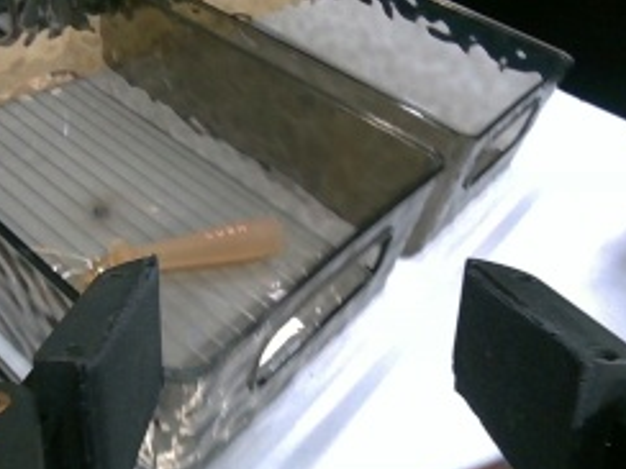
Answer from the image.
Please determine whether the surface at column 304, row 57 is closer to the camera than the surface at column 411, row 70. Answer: yes
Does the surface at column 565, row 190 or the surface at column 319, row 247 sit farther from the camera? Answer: the surface at column 565, row 190
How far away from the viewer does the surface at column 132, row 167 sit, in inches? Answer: 12 inches
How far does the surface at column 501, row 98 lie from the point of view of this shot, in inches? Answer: 15 inches
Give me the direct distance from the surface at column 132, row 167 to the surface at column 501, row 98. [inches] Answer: 10 inches
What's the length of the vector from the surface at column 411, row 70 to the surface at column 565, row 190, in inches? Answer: 5 inches
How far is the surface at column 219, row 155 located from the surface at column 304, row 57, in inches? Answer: 3 inches
